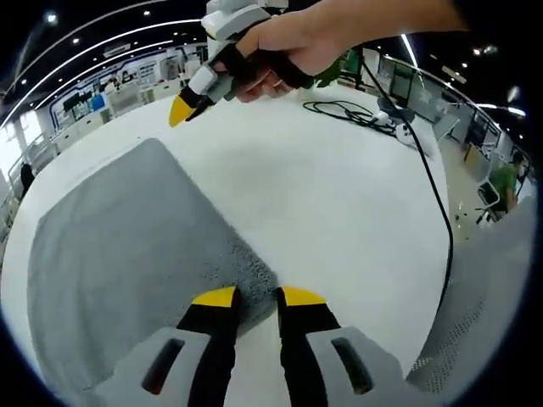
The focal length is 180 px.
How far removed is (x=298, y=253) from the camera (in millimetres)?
151

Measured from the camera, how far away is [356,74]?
1238mm

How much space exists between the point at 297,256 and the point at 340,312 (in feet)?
0.199

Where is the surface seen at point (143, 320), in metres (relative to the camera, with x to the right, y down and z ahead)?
(-0.096, 0.088, 0.095)

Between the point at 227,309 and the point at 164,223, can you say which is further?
the point at 164,223

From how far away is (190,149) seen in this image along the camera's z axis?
0.277m

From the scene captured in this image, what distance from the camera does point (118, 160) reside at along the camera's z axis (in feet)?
0.869

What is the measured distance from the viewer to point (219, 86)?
166 mm

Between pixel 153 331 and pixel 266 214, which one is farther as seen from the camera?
pixel 266 214

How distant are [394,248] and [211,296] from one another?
177 millimetres

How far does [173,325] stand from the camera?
97mm

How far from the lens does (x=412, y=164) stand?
0.288 m

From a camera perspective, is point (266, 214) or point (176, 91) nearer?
point (266, 214)

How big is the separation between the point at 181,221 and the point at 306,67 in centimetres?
20.9

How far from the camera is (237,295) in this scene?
10.4cm

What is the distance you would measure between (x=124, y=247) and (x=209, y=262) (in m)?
0.100

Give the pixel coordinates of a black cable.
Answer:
[428, 170]

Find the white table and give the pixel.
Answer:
(340, 220)

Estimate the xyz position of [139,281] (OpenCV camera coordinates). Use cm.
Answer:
(-11.1, 6.3, 11.8)
